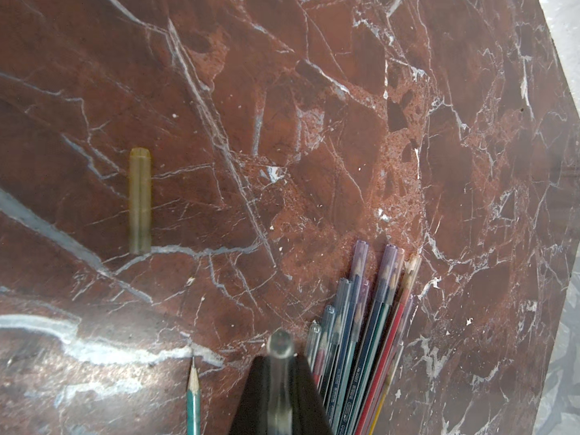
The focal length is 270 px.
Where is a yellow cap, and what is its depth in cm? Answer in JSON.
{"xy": [139, 200], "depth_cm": 13.3}
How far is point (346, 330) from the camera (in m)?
0.21
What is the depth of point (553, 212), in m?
0.47
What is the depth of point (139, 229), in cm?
13.7
